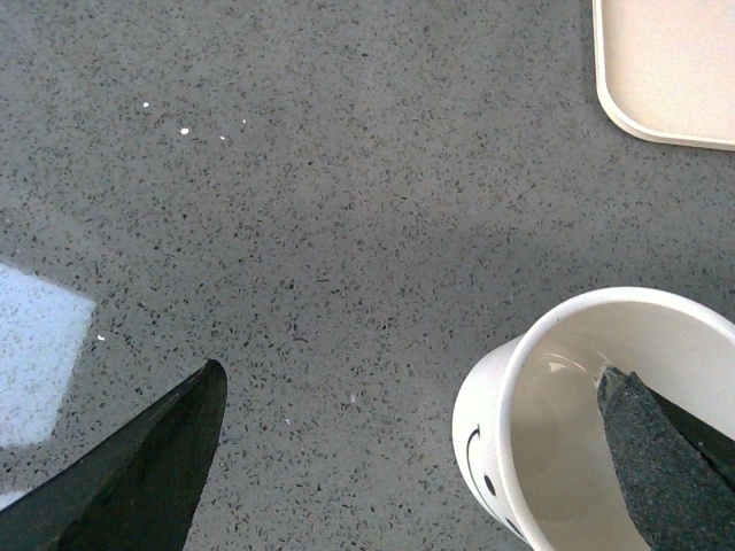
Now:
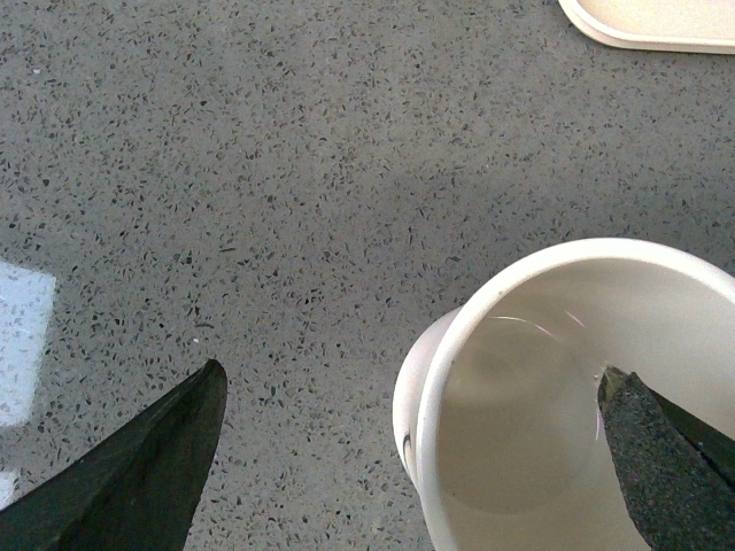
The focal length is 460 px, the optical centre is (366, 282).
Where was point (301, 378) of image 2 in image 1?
[376, 389]
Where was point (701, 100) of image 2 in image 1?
[719, 187]
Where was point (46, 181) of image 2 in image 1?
[184, 215]
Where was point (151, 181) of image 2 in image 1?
[265, 221]
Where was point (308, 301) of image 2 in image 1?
[385, 327]
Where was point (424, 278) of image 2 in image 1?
[481, 316]
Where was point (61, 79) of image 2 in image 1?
[202, 138]
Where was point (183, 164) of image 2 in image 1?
[291, 210]
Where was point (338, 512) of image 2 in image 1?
[400, 506]
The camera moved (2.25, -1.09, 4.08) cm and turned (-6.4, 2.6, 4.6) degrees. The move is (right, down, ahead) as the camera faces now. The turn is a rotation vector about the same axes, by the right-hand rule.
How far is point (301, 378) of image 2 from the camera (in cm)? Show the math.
Same point in image 1: (376, 389)
Lens distortion: small
Without the rotation = (376, 389) rotated by (6.4, -2.6, -4.6) degrees = (361, 336)
Shift in x = 361 - 301 = 60 px
Pixels from centre = 361 - 366 = -5 px
Depth = (focal length × move right - pixels from centre × move ahead) / shift = (460 × 2.25 - (-5) × 4.08) / 60 = (1035 - (-20.4)) / 60 = 1055.4 / 60 = 17.6 cm
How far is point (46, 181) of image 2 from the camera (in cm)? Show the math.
Same point in image 1: (184, 215)
Lens distortion: small
Without the rotation = (184, 215) rotated by (6.4, -2.6, -4.6) degrees = (148, 176)
Shift in x = 148 - 46 = 102 px
Pixels from centre = 148 - 366 = -218 px
Depth = (focal length × move right - pixels from centre × move ahead) / shift = (460 × 2.25 - (-218) × 4.08) / 102 = (1035 - (-889.44)) / 102 = 1924.44 / 102 = 18.9 cm
